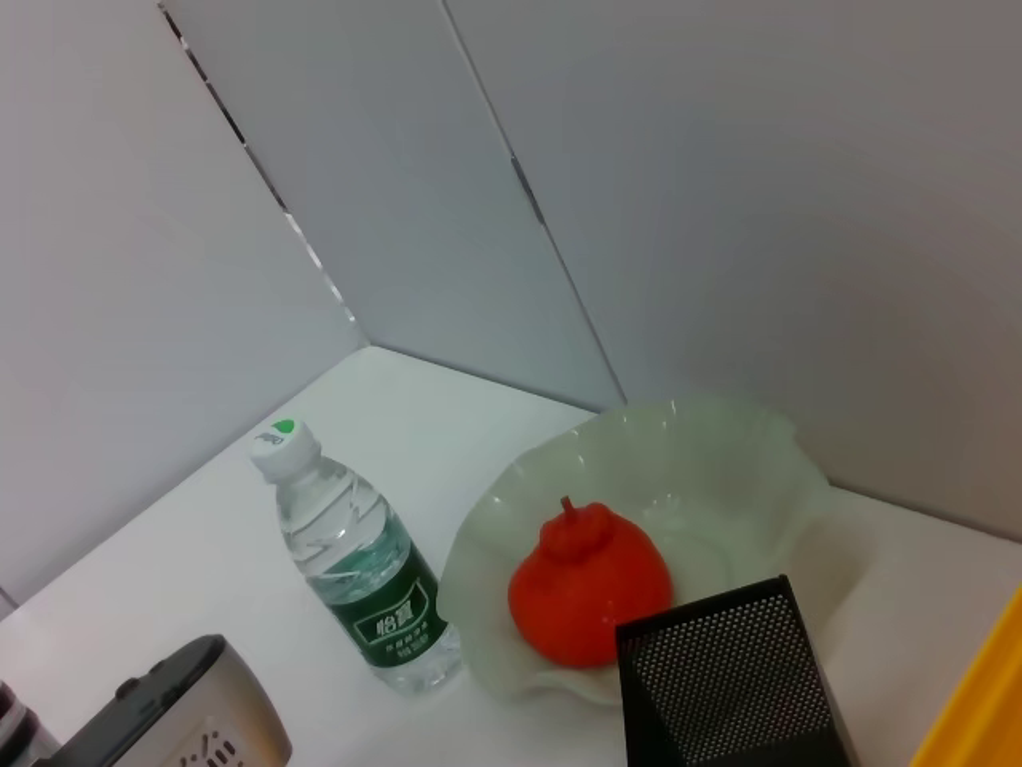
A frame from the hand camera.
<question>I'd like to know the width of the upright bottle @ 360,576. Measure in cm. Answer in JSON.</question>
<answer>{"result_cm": 5.8}</answer>
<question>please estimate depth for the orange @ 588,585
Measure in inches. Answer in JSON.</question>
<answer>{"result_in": 19.6}</answer>
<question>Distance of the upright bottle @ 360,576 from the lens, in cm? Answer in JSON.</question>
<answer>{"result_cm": 51.3}</answer>
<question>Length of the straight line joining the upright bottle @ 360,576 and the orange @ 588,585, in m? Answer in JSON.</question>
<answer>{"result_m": 0.121}</answer>
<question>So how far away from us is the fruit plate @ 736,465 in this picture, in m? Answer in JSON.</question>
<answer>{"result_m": 0.554}</answer>
